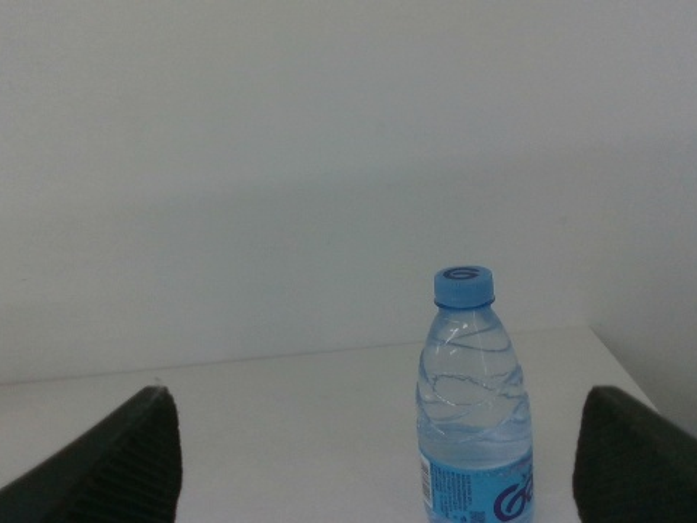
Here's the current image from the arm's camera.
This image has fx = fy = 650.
Estimate how far from the lens the spot at column 600, row 208 is. Use centimeters. -> 62.5 centimeters
Taking 30 centimeters as the threshold, is the spot at column 82, row 159 beyond it from the camera? Return a boolean. -> true
The spot at column 44, row 403 — depth, in centimeters? -> 61.9 centimeters
Work out how far the spot at column 145, row 324 is from the camera's viewpoint. Use centimeters. -> 66.3 centimeters
